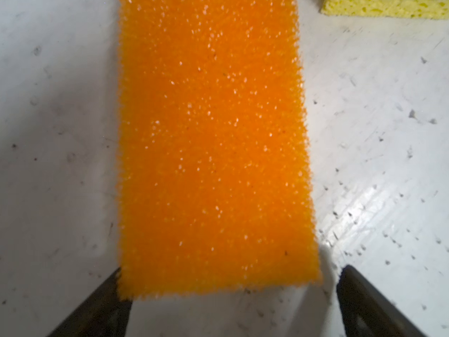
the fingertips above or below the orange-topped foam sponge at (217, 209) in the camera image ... below
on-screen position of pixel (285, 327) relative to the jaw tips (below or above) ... below
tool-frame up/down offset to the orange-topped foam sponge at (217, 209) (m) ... up 0.027
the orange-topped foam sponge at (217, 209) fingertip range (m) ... 0.028
